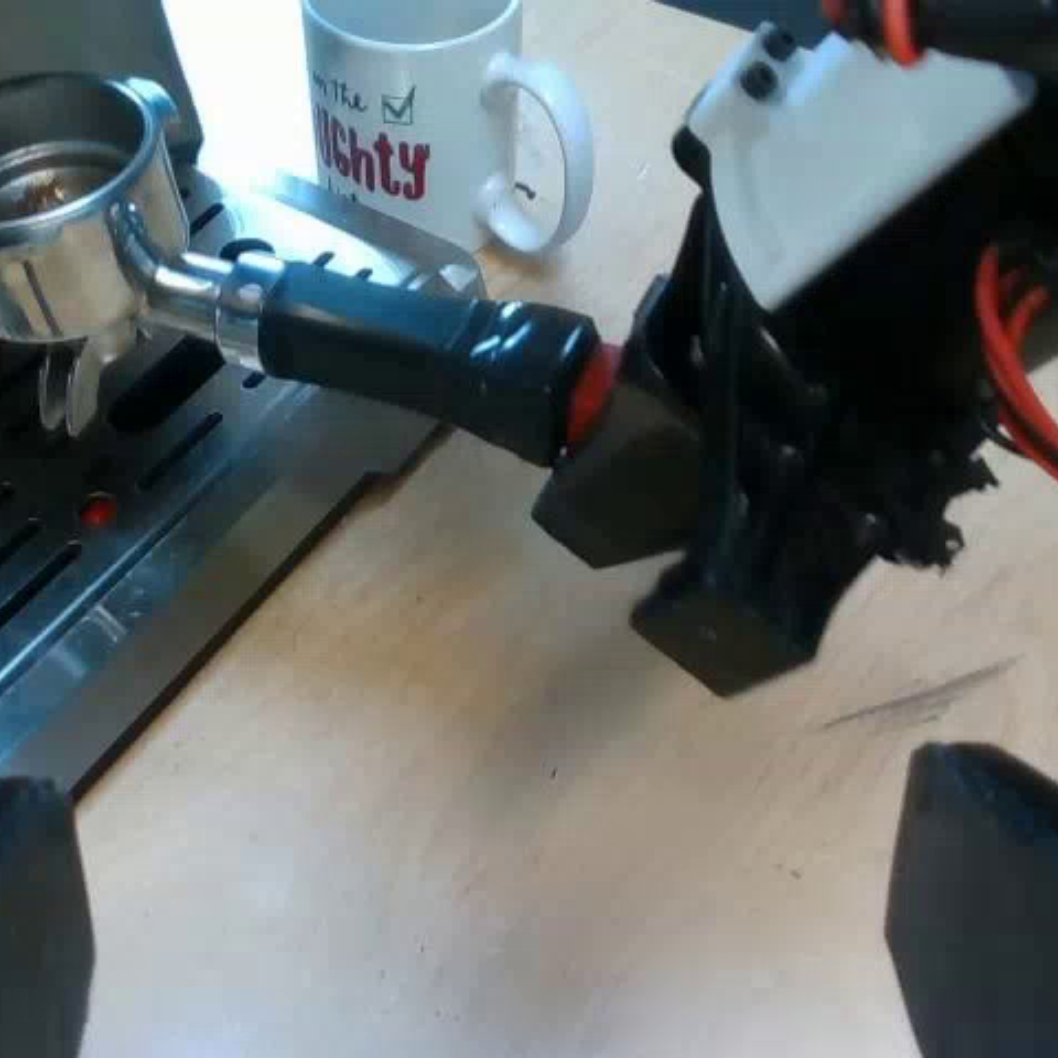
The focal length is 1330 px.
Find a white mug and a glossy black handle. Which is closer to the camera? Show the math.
White mug: pixel (417, 78), depth ≈ 46.8 cm
Glossy black handle: pixel (494, 369), depth ≈ 27.2 cm
Depths: 27.2 < 46.8
Closer to the camera: glossy black handle
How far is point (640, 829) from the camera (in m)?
0.382
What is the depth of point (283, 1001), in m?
0.351
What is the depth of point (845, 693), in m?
0.410
